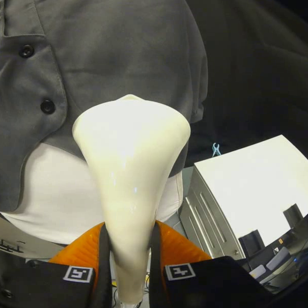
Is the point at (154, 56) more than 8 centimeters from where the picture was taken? yes
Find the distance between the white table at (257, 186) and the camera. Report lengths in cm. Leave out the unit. 50.6
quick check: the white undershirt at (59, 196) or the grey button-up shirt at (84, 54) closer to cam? grey button-up shirt
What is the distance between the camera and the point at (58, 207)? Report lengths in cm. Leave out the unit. 20.4
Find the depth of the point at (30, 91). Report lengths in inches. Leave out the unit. 4.8
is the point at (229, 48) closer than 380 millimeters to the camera no
